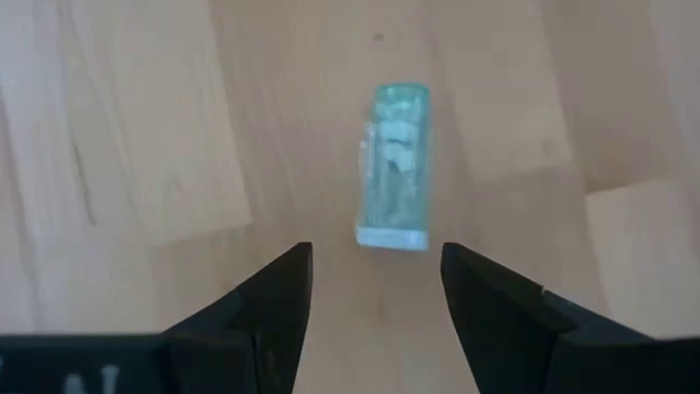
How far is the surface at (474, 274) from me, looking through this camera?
8.8 centimetres
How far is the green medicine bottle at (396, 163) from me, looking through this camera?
14.3 centimetres
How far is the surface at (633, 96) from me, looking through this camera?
15.3 centimetres
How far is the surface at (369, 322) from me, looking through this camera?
15.3 centimetres
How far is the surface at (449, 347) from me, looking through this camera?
15.2 centimetres
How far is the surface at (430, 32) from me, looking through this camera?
15.4 centimetres
